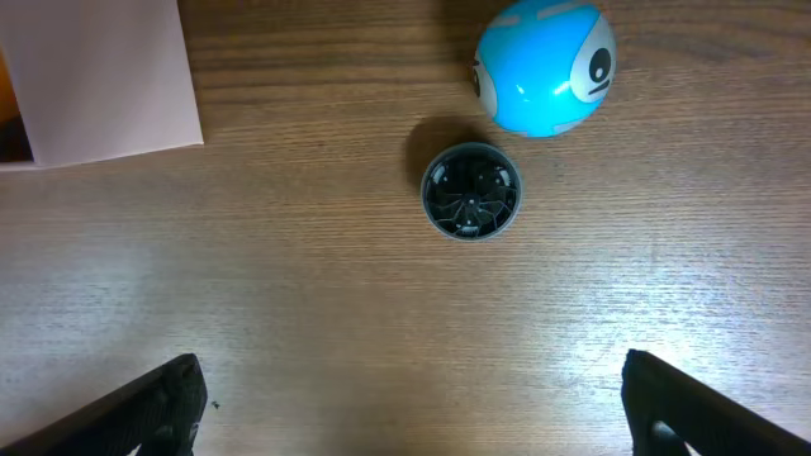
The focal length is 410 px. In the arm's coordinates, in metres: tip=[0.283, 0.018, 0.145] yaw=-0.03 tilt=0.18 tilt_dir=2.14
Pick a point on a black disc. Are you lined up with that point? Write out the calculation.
Black disc: pixel (472, 181)
Going straight down, the gripper lands at: (429, 223)
Gap right in the picture ≈ 0.022 m
Gap up in the picture ≈ 0.024 m
Picture right, in the arm's axes = (cos(yaw), sin(yaw)) = (cos(-0.03), sin(-0.03)) = (1.000, -0.030)
Picture up, in the arm's axes = (-sin(yaw), cos(yaw)) = (0.030, 1.000)
Move = gap right · picture right + gap up · picture up = 0.022 · (1.000, -0.030) + 0.024 · (0.030, 1.000) = (0.023, 0.023) m
Goal = tip + move = (0.283, 0.018) + (0.023, 0.023) = (0.306, 0.041) m
Distance to move = √(0.023² + 0.023²) = 0.033 m
Lined up (within 0.02 m)? 0.033 ≥ 0.02, so no
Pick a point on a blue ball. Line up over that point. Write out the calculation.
Blue ball: pixel (545, 65)
Going straight down, the gripper lands at: (429, 223)
Gap right in the picture ≈ 0.047 m
Gap up in the picture ≈ 0.076 m
Picture right, in the arm's axes = (cos(yaw), sin(yaw)) = (cos(-0.03), sin(-0.03)) = (1.000, -0.030)
Picture up, in the arm's axes = (-sin(yaw), cos(yaw)) = (0.030, 1.000)
Move = gap right · picture right + gap up · picture up = 0.047 · (1.000, -0.030) + 0.076 · (0.030, 1.000) = (0.049, 0.075) m
Goal = tip + move = (0.283, 0.018) + (0.049, 0.075) = (0.332, 0.093) m
Distance to move = √(0.049² + 0.075²) = 0.090 m
Lined up before moving (within 0.02 m)? 0.090 ≥ 0.02, so no
